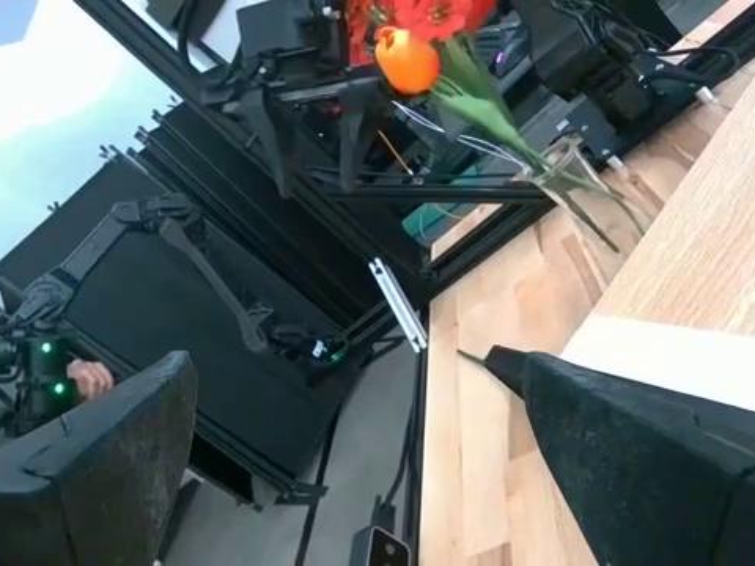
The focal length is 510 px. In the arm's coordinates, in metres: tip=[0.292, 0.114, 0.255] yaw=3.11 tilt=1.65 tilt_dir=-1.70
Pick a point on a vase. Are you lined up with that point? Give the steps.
Vase: pixel (571, 173)
Where the gripper would land if lowered straight down: below the image
Error right in the image ≈ 0.148 m
Error up in the image ≈ 0.308 m
Image right, in the arm's axes = (cos(yaw), sin(yaw)) = (cos(3.11), sin(3.11)) = (-1.000, 0.032)
Image up, in the arm's axes = (-sin(yaw), cos(yaw)) = (-0.032, -1.000)
Move = error right × image right + error up × image up = 0.148 × (-1.000, 0.032) + 0.308 × (-0.032, -1.000) = (-0.158, -0.303) m
New position = tip + move = (0.292, 0.114) + (-0.158, -0.303) = (0.134, -0.189) m
Length of the move = √((-0.158)² + (-0.303)²) = 0.342 m
Lined up (within 0.02 m)? 0.342 ≥ 0.02, so no
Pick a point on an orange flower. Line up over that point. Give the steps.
Orange flower: pixel (408, 55)
Where the gripper would land if lowered straight down: below the image
Error right in the image ≈ 0.114 m
Error up in the image ≈ 0.259 m
Image right, in the arm's axes = (cos(yaw), sin(yaw)) = (cos(3.11), sin(3.11)) = (-1.000, 0.032)
Image up, in the arm's axes = (-sin(yaw), cos(yaw)) = (-0.032, -1.000)
Move = error right × image right + error up × image up = 0.114 × (-1.000, 0.032) + 0.259 × (-0.032, -1.000) = (-0.122, -0.255) m
New position = tip + move = (0.292, 0.114) + (-0.122, -0.255) = (0.170, -0.141) m
Length of the move = √((-0.122)² + (-0.255)²) = 0.283 m
Lined up to begin with (within 0.02 m)? 0.283 ≥ 0.02, so no
